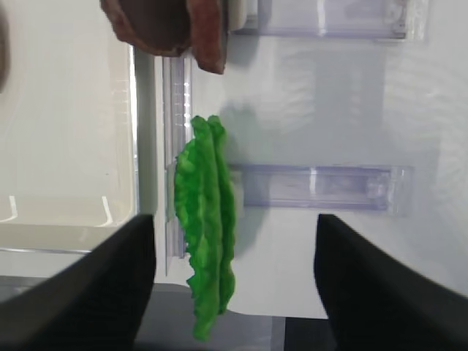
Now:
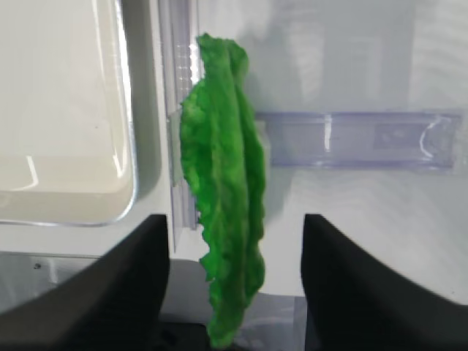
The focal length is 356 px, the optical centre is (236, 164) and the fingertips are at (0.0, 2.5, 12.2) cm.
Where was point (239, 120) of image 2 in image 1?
[217, 178]
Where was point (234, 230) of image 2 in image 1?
[211, 251]
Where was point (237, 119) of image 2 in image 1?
[216, 178]
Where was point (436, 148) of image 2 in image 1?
[374, 194]
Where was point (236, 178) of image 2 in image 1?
[214, 217]
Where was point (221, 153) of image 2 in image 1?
[205, 200]
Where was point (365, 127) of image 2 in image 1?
[318, 177]
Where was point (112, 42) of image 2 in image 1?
[126, 112]
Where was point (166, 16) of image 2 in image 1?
[168, 93]
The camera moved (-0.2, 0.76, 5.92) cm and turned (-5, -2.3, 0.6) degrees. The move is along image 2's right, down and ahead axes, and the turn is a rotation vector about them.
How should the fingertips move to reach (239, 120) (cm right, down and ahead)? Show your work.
In image 1: (217, 178)
Lens distortion: small
Corrected for the turn = (217, 178) rotated by (5, 2.3, -0.6) degrees = (231, 147)
Parallax in y = 147 - 120 = 27 px
Pixels from centre = 147 - 164 = -17 px
Depth = (focal length * move down - pixels from centre * move ahead) / parallax = (356 * 0.76 - (-17) * 5.92) / 27 = (270.56 - (-100.64)) / 27 = 371.2 / 27 = 13.7 cm
Right of the camera = (x - centre x) * depth / focal length = (239 - 236) * 13.7 / 356 = 0.1 cm
Down from the camera = (y - centre y) * depth / focal length = (120 - 164) * 13.7 / 356 = -1.7 cm
From the fingertips = (right, down, depth) - fingertips = (0.1, -1.7, 13.7) - (0.0, 2.5, 12.2) = (0.1, -4.2, 1.5) cm
Would closing now pinch that exact spot? no
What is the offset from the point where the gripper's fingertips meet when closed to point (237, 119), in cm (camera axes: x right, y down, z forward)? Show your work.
In image 1: (216, 178)
Lens distortion: small
Corrected for the turn = (216, 178) rotated by (5, 2.3, -0.6) degrees = (230, 147)
Parallax in y = 147 - 119 = 28 px
Pixels from centre = 147 - 164 = -17 px
Depth = (focal length * move down - pixels from centre * move ahead) / parallax = (356 * 0.76 - (-17) * 5.92) / 28 = (270.56 - (-100.64)) / 28 = 371.2 / 28 = 13.3 cm
Right of the camera = (x - centre x) * depth / focal length = (237 - 236) * 13.3 / 356 = 0.0 cm
Down from the camera = (y - centre y) * depth / focal length = (119 - 164) * 13.3 / 356 = -1.7 cm
From the fingertips = (right, down, depth) - fingertips = (0.0, -1.7, 13.3) - (0.0, 2.5, 12.2) = (0.0, -4.2, 1.1) cm
Would closing now pinch that exact spot? no
